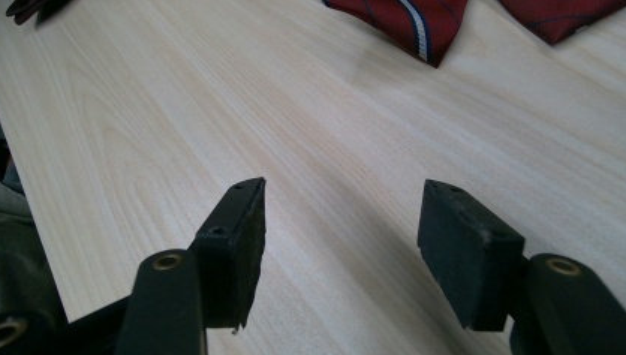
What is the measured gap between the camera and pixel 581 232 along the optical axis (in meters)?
0.114

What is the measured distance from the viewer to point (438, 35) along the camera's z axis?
0.477ft

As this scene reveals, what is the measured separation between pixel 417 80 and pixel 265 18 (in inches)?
4.01

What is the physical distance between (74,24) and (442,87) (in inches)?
11.41

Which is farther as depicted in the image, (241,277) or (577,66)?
(577,66)

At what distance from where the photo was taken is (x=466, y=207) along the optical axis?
79 mm

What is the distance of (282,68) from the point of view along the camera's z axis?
0.179 metres

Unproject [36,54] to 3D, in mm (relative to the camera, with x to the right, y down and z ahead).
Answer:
(-228, -101, 265)

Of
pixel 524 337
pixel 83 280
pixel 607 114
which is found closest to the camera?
pixel 524 337

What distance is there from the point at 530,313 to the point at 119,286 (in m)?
0.177

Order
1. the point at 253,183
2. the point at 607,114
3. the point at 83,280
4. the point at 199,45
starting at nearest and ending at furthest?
the point at 253,183, the point at 607,114, the point at 83,280, the point at 199,45

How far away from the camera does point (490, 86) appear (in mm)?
141

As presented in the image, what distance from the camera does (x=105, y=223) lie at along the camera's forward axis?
0.182m

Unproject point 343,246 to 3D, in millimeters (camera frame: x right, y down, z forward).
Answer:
(13, 29, 138)

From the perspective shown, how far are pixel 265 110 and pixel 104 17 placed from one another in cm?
18.2

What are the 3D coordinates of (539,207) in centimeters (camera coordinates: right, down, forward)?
(8.4, 1.1, 12.0)

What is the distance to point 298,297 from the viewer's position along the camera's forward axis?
0.137 metres

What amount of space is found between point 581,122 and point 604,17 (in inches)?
1.92

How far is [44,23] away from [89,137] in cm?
15.2

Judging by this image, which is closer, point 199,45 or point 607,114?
point 607,114

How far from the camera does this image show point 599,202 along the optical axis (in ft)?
0.377

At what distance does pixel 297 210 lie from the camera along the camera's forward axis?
15.0cm
